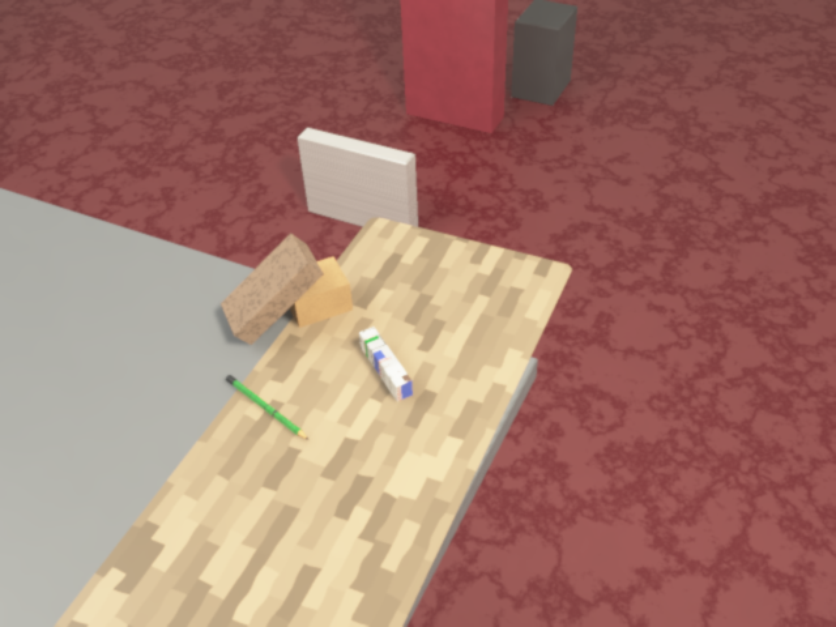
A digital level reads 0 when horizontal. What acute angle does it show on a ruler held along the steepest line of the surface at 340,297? roughly 90°
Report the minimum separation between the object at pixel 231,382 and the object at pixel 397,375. roughly 9.0 cm
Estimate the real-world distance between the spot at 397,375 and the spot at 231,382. roughly 16.1 cm
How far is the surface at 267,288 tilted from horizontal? roughly 36°
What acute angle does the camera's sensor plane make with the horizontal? roughly 46°
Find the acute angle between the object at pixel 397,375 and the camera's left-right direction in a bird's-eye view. roughly 62°
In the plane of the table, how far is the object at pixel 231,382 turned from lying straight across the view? roughly 42°
